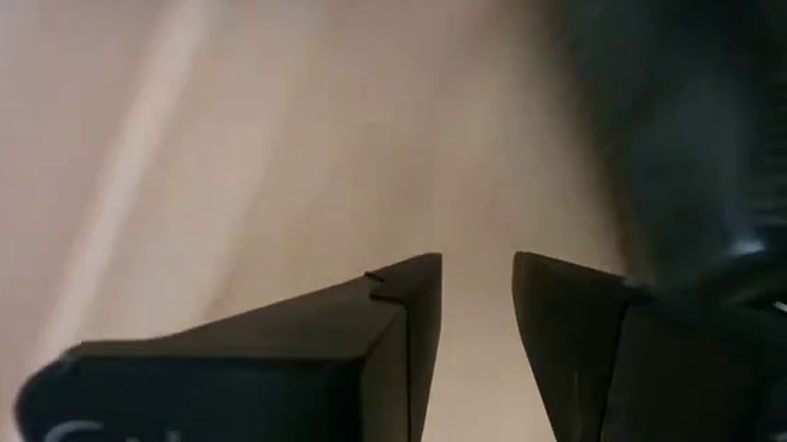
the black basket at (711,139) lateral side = Right
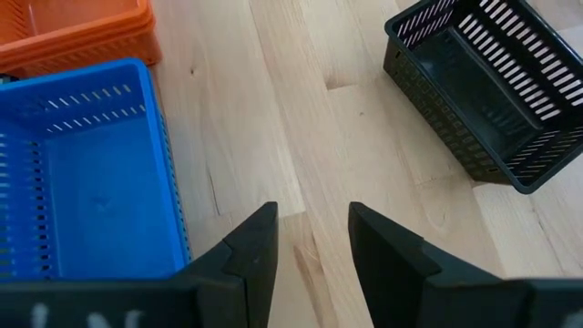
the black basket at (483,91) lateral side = Right
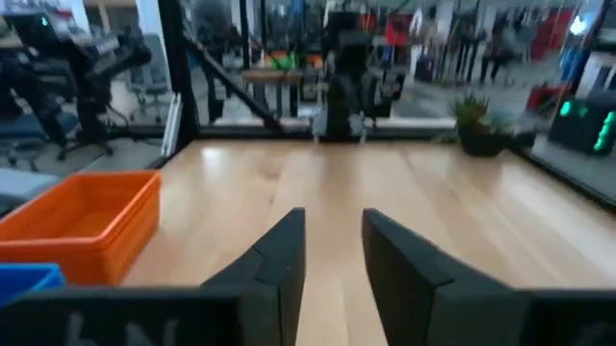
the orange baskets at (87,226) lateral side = Left
